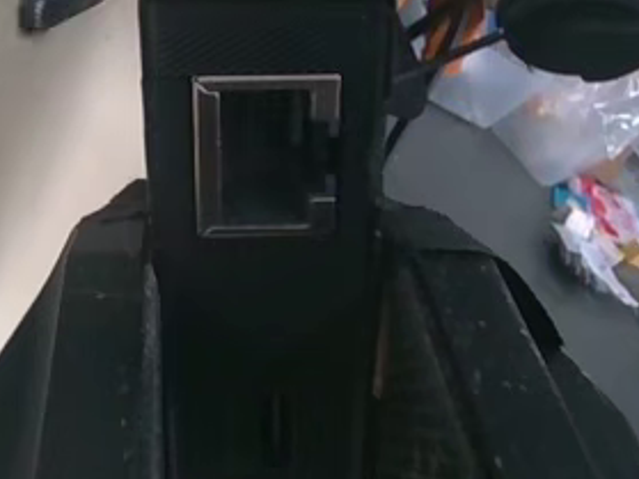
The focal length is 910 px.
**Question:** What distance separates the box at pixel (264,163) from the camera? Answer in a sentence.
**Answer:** It's roughly 3.1 inches from the lens.

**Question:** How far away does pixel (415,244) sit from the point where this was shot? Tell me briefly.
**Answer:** Approximately 3.3 inches.

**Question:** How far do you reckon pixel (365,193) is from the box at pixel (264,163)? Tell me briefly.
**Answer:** About 0.4 inches apart.

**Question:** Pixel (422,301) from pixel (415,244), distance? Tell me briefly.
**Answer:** About 0.3 inches.

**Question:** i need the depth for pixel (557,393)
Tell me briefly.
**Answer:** Around 2.7 inches.

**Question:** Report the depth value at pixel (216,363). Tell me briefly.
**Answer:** Depth: 3.3 inches.

